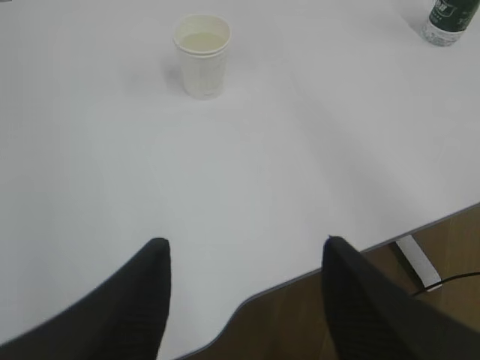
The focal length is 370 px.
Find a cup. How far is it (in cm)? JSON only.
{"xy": [201, 55], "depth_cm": 43.2}
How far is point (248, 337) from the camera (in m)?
0.974
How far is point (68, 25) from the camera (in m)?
0.573
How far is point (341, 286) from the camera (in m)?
0.101
